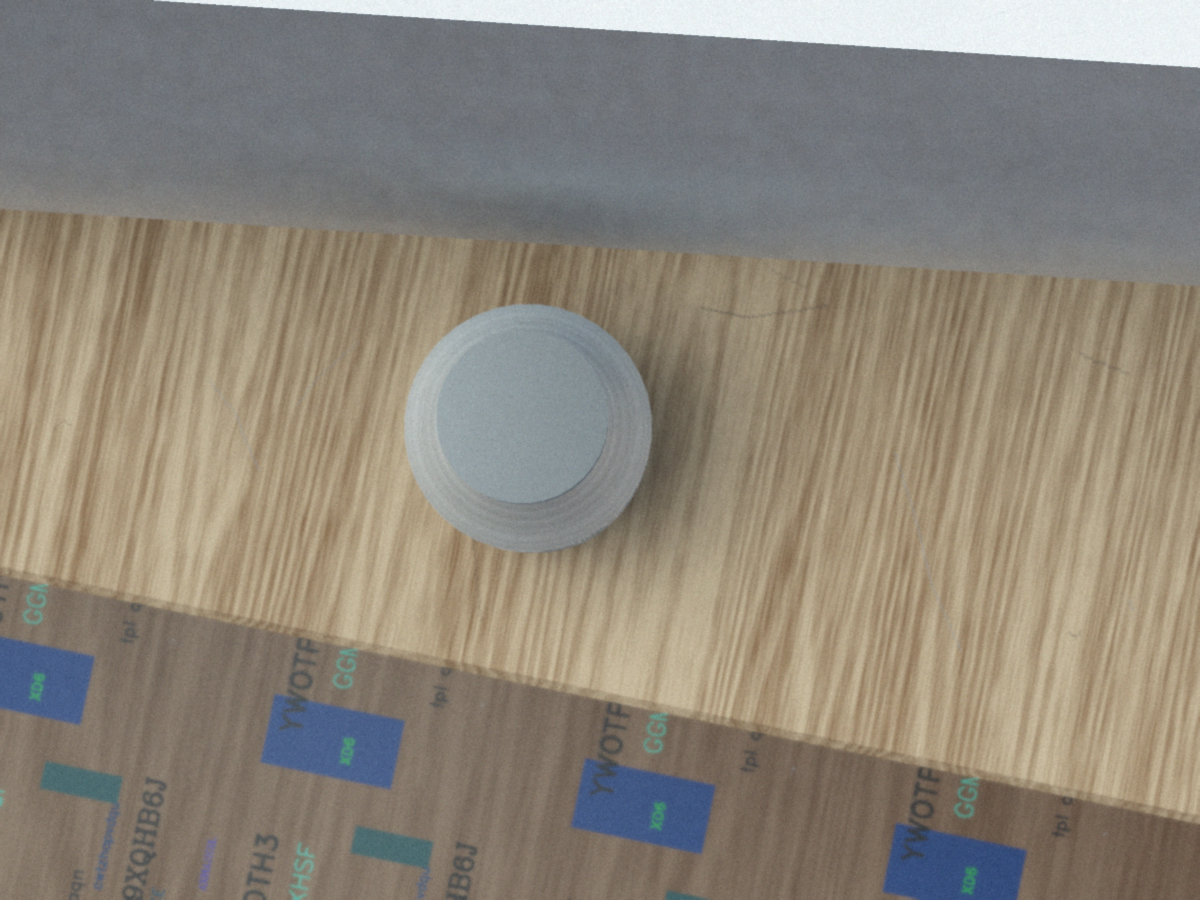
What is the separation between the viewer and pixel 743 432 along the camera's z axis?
63.2 cm

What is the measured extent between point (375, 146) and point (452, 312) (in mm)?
139

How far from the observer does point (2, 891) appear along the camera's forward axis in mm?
1570

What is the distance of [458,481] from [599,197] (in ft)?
0.21

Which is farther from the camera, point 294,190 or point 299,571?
point 299,571

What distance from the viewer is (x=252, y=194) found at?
577mm

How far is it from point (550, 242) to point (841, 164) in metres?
0.16

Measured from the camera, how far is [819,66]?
1.277 feet

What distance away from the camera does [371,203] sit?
1.899 ft

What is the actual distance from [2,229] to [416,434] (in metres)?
0.15

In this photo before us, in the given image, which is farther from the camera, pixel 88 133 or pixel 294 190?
pixel 294 190

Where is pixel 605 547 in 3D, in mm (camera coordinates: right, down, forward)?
(1, 21, 631)

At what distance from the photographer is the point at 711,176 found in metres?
0.51

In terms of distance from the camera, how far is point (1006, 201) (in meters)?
0.51

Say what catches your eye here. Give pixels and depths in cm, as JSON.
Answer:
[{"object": "bottle", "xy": [528, 428], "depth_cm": 50.2}]

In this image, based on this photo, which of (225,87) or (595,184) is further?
(595,184)

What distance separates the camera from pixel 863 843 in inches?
61.84

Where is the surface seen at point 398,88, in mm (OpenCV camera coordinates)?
(-30, -54, 431)
